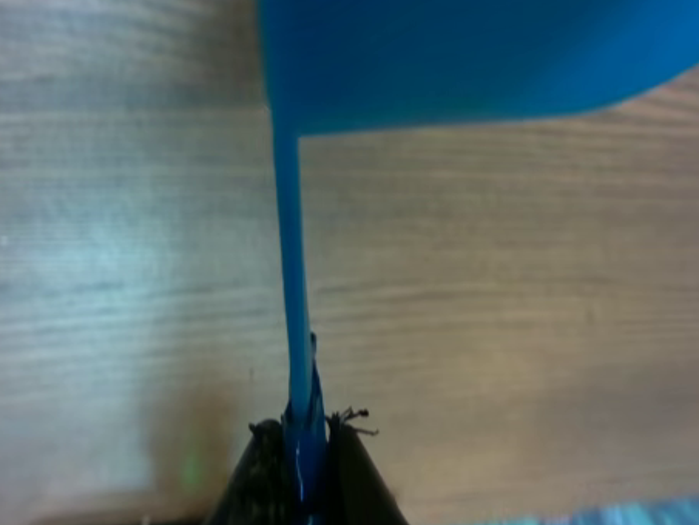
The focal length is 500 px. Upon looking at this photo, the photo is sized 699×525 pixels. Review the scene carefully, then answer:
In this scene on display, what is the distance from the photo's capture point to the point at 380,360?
0.932ft

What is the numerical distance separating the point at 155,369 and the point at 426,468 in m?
0.210

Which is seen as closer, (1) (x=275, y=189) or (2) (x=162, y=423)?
(1) (x=275, y=189)

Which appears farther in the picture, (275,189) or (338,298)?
(338,298)

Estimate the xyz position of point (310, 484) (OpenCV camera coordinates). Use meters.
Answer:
(-0.006, 0.033, 0.073)

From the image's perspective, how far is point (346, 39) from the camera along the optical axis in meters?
0.184

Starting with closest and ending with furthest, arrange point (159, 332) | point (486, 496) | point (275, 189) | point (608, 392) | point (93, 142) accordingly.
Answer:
point (93, 142) < point (275, 189) < point (159, 332) < point (608, 392) < point (486, 496)

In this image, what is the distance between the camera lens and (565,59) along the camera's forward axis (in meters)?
0.205

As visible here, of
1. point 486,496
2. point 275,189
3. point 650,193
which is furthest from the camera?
point 486,496

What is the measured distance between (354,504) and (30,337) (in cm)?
21.8

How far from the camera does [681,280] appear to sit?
0.301 meters

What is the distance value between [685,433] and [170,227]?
1.386ft

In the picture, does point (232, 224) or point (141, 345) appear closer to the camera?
point (232, 224)

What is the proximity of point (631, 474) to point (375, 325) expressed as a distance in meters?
0.312

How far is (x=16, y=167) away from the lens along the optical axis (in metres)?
0.180

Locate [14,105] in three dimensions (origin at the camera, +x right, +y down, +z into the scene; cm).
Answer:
(-11.8, -5.5, 16.8)

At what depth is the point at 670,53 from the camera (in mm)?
214

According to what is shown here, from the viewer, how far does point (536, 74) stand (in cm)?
20.6

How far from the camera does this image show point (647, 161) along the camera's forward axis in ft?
0.808

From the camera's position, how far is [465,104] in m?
0.206

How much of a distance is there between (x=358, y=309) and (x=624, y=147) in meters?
0.146

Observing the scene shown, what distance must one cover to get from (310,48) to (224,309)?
4.90 inches

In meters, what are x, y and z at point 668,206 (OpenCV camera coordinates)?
(0.164, -0.029, 0.266)
